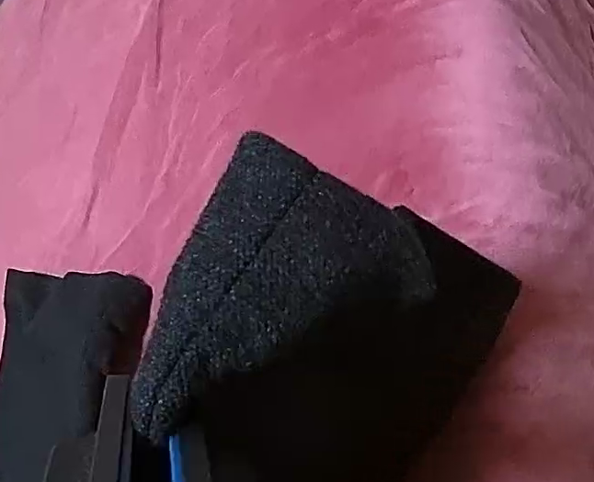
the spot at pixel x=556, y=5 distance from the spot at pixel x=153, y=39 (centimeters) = 36.7
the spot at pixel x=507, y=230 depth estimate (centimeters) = 26.5
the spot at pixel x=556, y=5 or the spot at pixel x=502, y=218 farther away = spot at pixel x=556, y=5
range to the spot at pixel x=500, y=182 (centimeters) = 27.2
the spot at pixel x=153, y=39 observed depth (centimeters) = 49.7
